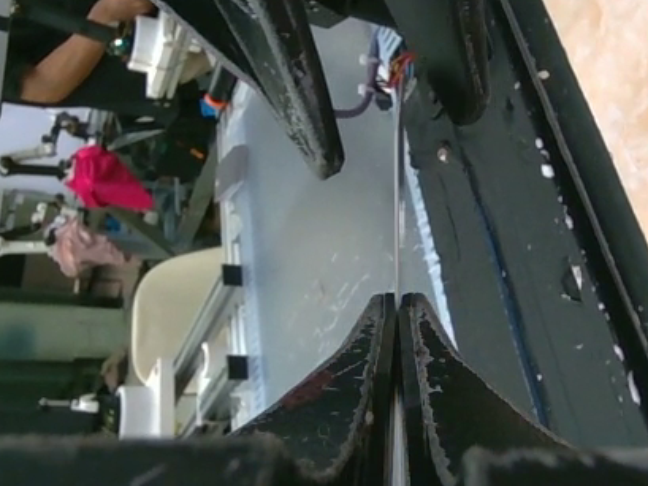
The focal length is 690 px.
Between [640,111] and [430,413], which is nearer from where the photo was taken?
[430,413]

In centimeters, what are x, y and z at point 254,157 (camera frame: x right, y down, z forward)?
(-8.4, -10.9, 88.3)

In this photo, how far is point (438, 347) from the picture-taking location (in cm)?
10.9

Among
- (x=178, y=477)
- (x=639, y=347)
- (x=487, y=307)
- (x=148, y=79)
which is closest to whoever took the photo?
(x=178, y=477)

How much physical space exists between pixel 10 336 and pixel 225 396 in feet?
14.901

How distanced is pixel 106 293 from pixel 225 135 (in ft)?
13.810

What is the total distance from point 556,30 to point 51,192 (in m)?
3.184

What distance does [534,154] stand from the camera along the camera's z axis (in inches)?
14.69

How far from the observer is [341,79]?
628 mm

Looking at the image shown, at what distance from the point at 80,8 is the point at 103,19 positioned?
0.219ft

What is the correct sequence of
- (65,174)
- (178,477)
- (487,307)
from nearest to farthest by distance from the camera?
(178,477)
(487,307)
(65,174)

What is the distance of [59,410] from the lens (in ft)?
3.291

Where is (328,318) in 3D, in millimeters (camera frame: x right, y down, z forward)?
(7, 67, 614)

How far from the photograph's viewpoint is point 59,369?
507.1 cm

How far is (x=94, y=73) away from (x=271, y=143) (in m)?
0.930

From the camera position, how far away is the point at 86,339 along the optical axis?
16.593ft

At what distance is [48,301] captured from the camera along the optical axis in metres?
4.897

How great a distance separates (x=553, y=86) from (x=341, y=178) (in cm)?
27.2

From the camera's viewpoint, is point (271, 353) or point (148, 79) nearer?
point (271, 353)

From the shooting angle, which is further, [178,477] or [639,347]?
[639,347]

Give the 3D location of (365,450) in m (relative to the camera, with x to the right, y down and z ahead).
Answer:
(0.004, 0.021, 0.071)

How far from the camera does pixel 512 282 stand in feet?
1.246

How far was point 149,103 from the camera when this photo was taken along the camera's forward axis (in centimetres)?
167.4
